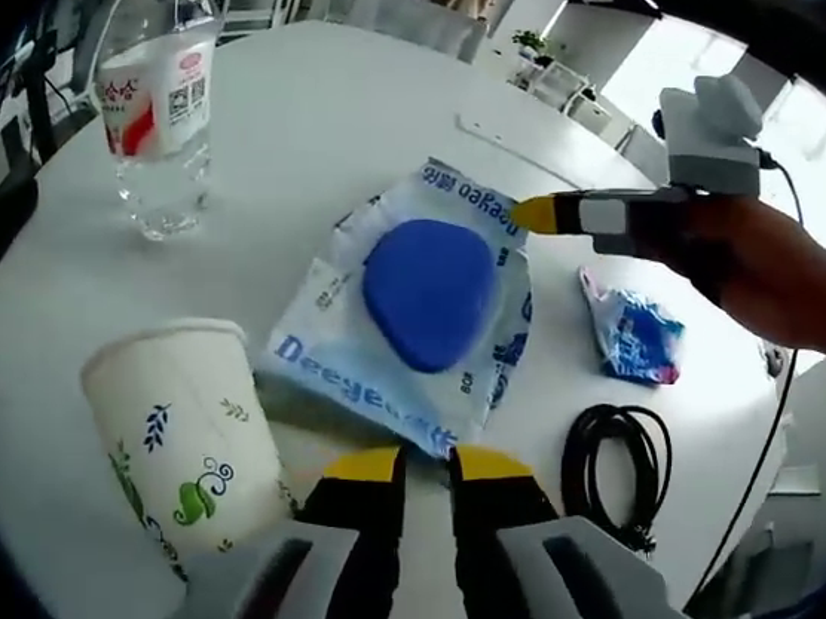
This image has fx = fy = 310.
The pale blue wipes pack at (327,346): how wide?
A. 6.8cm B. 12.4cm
B. 12.4cm
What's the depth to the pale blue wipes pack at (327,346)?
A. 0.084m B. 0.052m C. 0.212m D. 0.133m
D. 0.133m
